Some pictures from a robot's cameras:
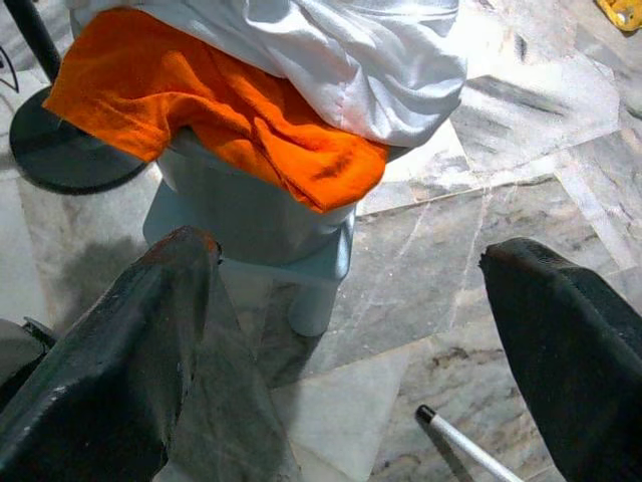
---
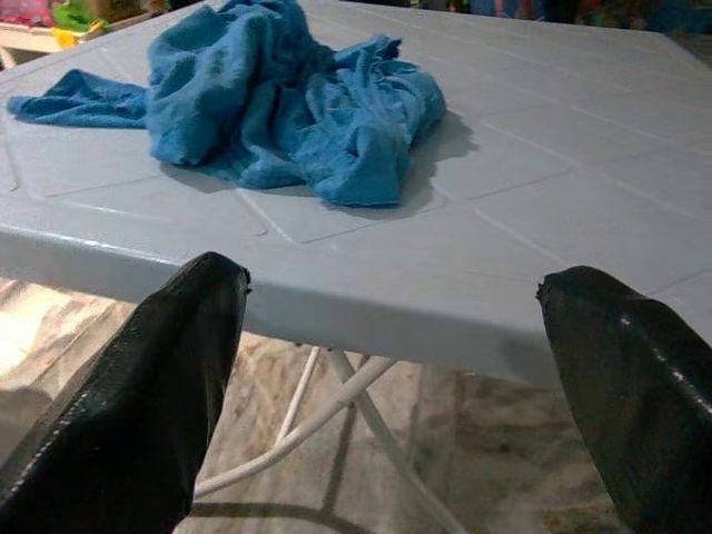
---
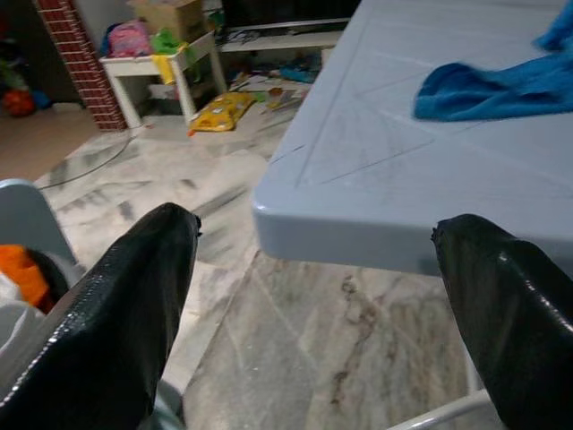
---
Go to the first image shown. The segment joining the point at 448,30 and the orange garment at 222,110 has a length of 15.8 cm.
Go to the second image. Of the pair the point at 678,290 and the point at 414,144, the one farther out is the point at 414,144.
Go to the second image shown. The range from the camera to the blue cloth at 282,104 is 31.0 cm.
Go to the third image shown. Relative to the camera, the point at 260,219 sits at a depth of 23.3 cm.
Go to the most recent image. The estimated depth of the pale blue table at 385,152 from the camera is 26.0 cm.
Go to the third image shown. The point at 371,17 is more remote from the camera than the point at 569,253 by 36.9 cm.
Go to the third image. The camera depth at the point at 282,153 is 27.2 cm.
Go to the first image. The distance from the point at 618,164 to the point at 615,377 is 136.9 cm.
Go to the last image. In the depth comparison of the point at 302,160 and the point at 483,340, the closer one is the point at 483,340.
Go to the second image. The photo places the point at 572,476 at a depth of 87.8 cm.
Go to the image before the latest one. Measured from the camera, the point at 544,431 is 94.4 cm away.
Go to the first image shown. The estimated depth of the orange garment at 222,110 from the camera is 25.8 cm.
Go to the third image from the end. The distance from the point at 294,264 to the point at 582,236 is 83.0 cm.
